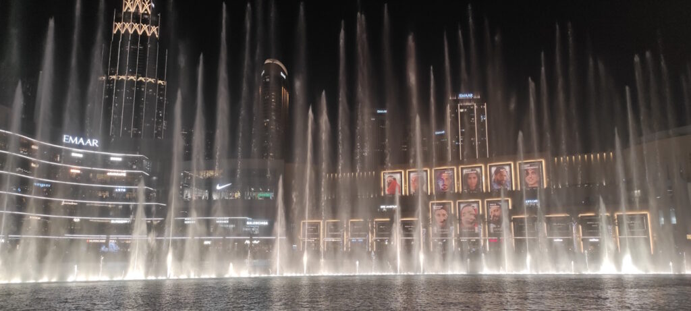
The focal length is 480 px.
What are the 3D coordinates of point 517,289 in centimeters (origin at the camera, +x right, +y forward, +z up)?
(584, 1625, -457)

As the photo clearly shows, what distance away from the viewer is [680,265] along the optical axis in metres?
29.5

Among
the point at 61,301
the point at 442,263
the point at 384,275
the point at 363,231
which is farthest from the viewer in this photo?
the point at 363,231

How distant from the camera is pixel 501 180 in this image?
5644 cm

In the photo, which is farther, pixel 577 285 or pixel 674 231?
pixel 674 231

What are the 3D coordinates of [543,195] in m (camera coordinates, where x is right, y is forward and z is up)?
(22.32, 53.84, -4.49)

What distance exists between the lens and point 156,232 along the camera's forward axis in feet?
258

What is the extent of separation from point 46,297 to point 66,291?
5.93ft

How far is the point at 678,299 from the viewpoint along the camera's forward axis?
12.9 metres

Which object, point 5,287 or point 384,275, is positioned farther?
point 384,275

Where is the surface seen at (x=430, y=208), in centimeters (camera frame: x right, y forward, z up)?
(1064, 5956, -656)

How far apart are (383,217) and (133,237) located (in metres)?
39.3

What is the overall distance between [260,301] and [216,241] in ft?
216

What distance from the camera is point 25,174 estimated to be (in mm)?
62969

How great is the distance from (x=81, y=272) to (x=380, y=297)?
1966cm

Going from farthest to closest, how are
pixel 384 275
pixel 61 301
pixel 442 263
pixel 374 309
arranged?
pixel 442 263 → pixel 384 275 → pixel 61 301 → pixel 374 309

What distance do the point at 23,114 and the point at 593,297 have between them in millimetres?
70750

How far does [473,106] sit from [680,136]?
1207 inches

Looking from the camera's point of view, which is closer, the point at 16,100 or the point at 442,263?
the point at 442,263

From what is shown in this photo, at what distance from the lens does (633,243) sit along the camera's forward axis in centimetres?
4750

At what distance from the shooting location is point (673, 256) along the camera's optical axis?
113ft

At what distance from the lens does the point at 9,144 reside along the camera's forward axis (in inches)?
2308

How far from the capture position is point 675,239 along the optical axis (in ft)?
141
